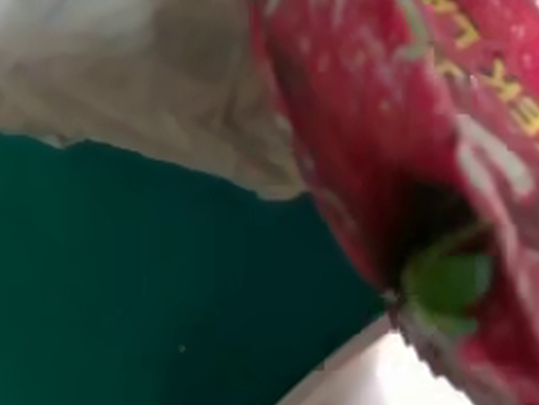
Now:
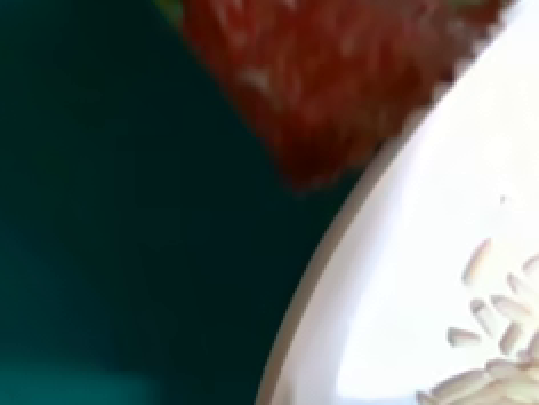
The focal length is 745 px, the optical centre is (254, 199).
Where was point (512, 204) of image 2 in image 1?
out of view
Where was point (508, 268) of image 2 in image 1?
out of view
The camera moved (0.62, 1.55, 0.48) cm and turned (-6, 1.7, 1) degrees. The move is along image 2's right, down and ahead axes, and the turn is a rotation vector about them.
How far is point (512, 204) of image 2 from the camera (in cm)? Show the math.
Same point in image 1: out of view, so can't triangulate
Depth ~ 9.2 cm
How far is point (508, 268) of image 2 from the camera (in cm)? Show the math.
Same point in image 1: out of view, so can't triangulate
Depth ~ 9.5 cm
